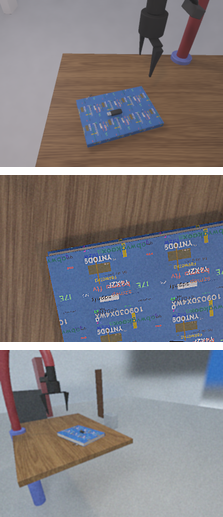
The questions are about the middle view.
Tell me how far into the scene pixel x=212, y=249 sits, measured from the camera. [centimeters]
30.2cm

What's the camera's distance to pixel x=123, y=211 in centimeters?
30.3cm

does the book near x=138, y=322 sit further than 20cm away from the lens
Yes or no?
Yes

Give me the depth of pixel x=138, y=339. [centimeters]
31.8cm

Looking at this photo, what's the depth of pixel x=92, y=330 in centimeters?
31.0cm

